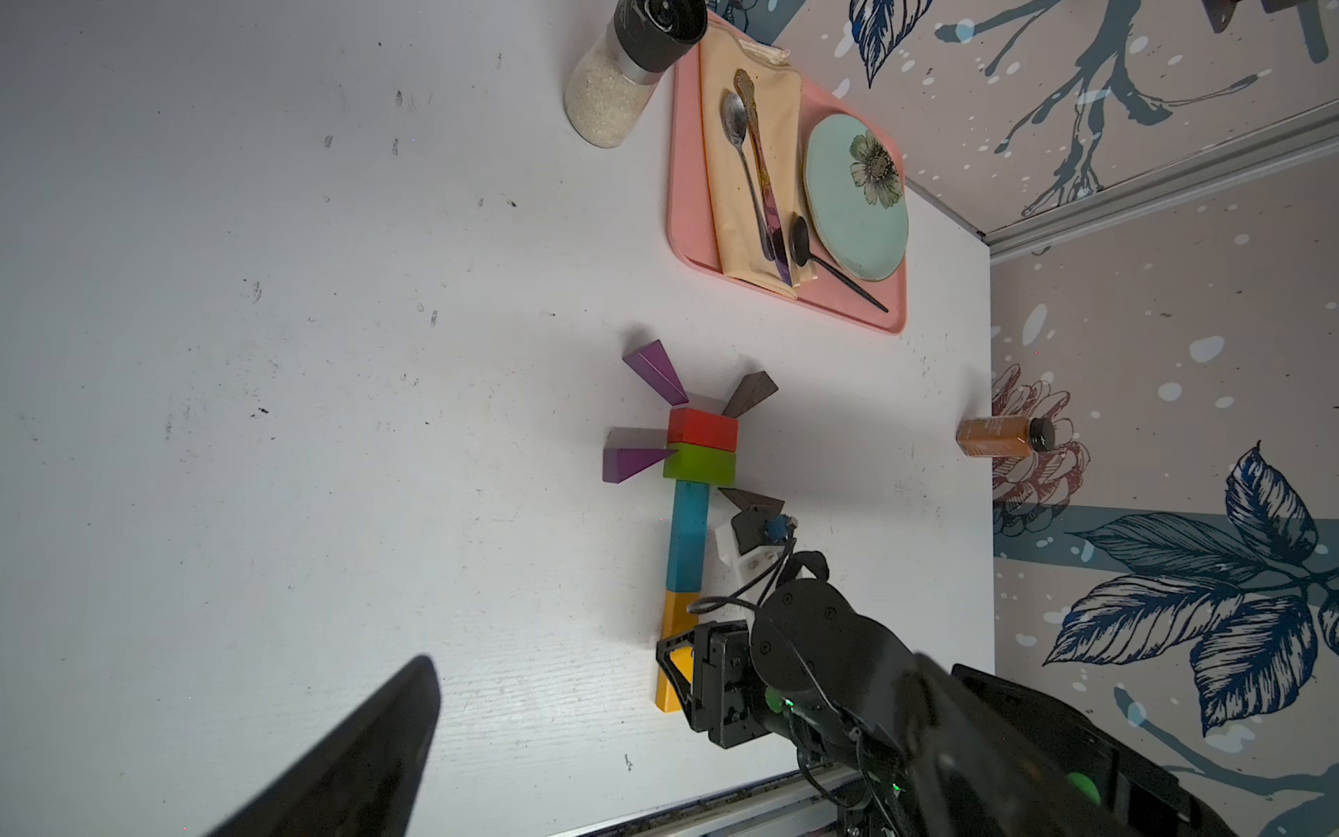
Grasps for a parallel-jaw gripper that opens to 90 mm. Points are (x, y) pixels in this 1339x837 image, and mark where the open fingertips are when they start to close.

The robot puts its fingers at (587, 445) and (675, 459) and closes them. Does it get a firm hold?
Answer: No

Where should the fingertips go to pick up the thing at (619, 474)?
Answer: [[633, 437], [633, 485]]

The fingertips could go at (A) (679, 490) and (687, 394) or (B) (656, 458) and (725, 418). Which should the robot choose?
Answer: A

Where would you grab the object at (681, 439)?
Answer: [[651, 412], [691, 395]]

